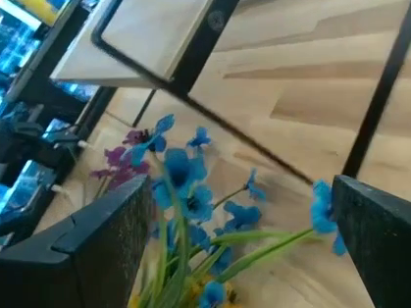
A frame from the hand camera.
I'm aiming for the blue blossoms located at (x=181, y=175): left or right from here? left
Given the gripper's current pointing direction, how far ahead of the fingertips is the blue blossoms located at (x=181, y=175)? roughly 8.5 centimetres
